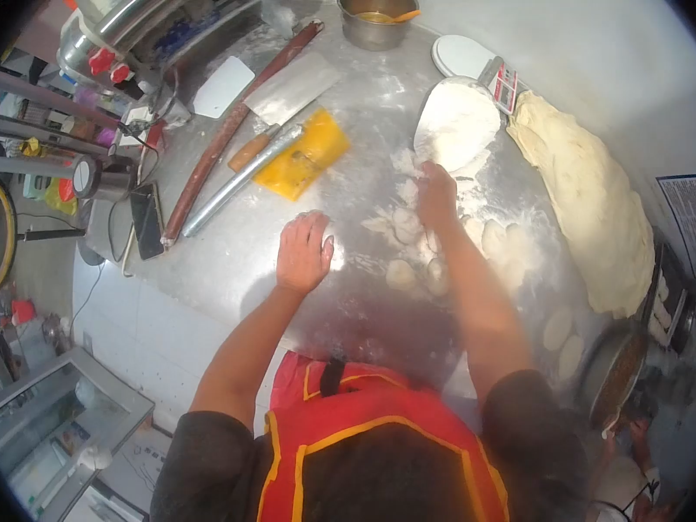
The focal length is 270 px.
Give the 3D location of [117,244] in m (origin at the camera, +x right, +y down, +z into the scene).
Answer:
(-0.517, -0.039, 0.432)

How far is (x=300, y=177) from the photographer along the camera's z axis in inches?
17.67

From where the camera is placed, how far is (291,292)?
0.43 m

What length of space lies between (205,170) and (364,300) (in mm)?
390

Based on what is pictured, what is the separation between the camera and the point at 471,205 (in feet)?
1.58

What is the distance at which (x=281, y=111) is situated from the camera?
42.7 centimetres

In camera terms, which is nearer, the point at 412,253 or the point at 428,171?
the point at 428,171

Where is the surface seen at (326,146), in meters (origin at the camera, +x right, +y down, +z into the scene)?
(-0.039, -0.205, 0.449)

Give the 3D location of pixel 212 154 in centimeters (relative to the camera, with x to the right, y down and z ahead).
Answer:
(-25.1, -19.6, 42.0)

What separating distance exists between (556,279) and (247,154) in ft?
2.39

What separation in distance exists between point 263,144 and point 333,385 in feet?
1.38

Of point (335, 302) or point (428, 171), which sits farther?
point (335, 302)

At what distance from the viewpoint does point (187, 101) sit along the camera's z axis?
0.42 metres

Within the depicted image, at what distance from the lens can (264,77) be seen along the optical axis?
40.3cm

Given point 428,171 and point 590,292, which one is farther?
point 590,292

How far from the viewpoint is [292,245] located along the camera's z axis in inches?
17.24

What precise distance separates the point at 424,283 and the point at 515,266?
0.20m

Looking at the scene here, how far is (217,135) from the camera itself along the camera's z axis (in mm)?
413

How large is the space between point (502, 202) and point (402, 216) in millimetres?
238

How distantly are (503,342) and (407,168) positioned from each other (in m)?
0.34

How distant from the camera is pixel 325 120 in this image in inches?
17.51
